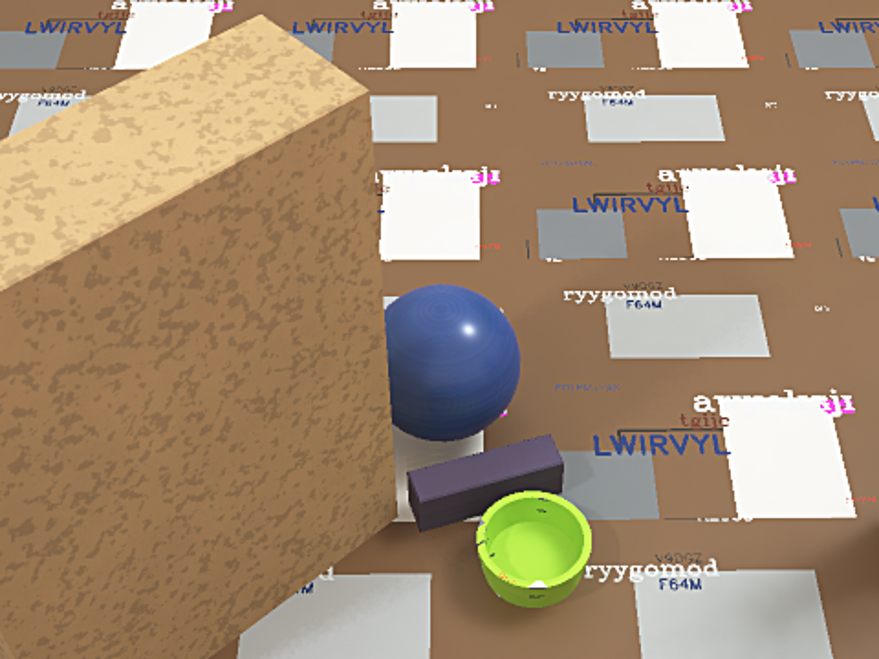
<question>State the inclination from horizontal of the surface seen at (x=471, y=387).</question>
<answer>63°.</answer>
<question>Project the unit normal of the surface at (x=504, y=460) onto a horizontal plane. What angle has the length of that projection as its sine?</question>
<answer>0°.</answer>
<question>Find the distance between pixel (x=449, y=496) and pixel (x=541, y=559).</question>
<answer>44mm.</answer>
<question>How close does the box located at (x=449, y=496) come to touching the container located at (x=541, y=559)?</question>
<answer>6mm.</answer>
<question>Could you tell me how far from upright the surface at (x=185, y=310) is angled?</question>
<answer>0°.</answer>
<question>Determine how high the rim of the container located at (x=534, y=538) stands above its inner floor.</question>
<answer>14mm.</answer>
